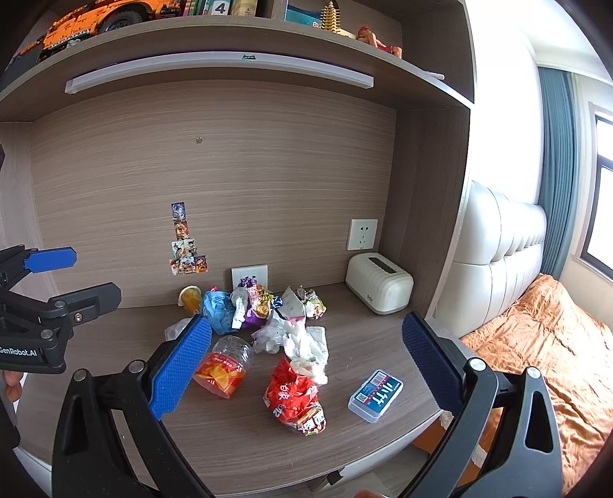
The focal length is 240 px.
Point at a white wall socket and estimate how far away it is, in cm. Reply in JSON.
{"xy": [363, 232], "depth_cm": 61.0}
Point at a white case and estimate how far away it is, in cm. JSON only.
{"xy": [379, 282], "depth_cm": 50.8}
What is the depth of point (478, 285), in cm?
65.0
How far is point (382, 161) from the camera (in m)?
0.551
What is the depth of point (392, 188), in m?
0.580
